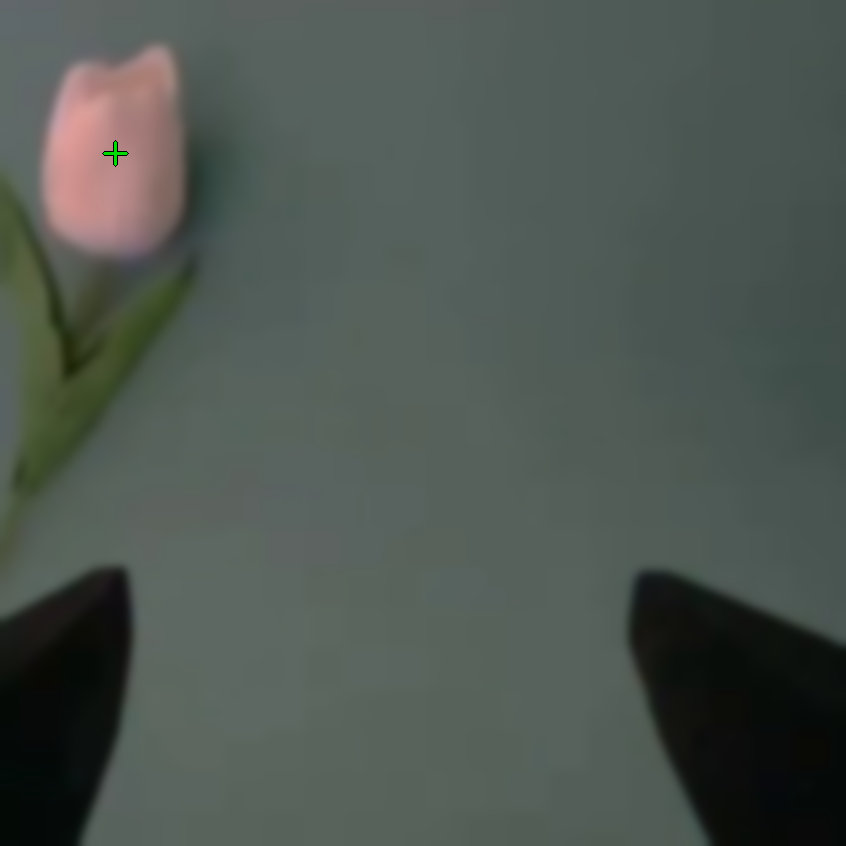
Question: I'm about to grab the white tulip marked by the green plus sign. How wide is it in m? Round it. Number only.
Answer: 0.03

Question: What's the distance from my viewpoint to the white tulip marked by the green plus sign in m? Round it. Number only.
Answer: 0.18

